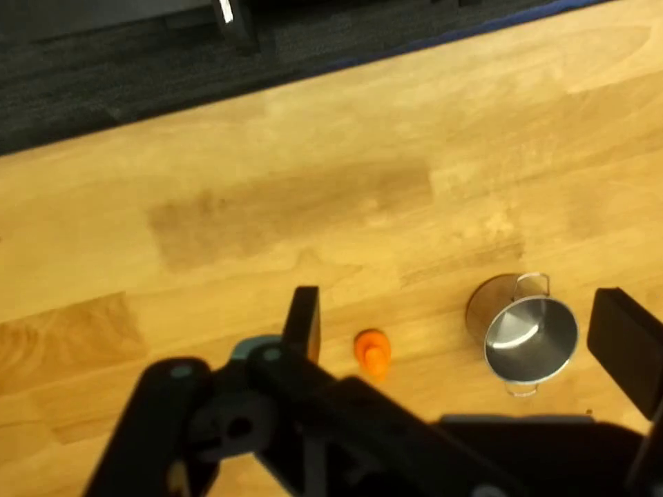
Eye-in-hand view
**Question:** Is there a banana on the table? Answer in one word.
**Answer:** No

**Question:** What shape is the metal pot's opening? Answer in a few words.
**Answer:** Round, like a circle

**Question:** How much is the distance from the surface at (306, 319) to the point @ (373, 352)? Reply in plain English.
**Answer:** roughly 39.2 centimeters

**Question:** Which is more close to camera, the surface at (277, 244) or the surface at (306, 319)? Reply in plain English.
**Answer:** Looks like the surface at (306, 319).

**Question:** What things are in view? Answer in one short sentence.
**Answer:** A metal pot with handles, a small orange object, a partly hidden teal object and a black gripper are in view on or over a wooden table.

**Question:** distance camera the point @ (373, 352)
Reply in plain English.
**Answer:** 51.2 centimeters.

